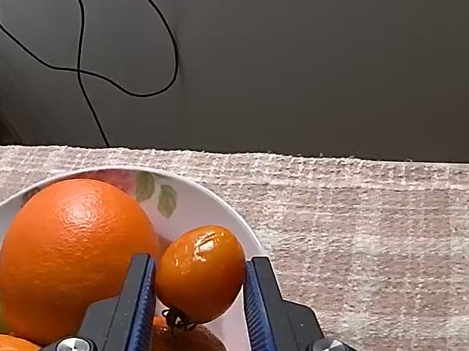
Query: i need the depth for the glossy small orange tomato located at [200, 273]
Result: 0.110 m
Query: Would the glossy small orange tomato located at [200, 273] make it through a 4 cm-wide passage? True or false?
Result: true
